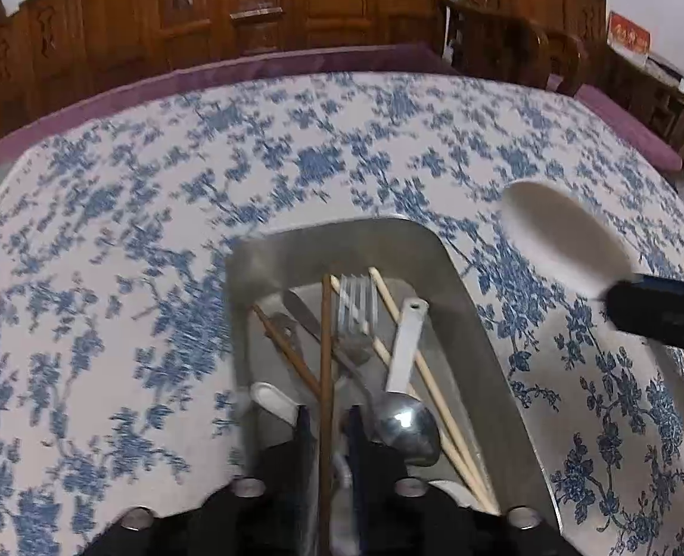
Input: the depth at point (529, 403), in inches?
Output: 7.9
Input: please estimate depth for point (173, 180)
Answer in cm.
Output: 33.5
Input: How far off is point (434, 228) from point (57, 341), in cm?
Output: 31.3
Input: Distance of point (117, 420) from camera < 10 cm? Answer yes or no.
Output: No
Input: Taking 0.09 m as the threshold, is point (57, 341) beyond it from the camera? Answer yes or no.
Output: Yes
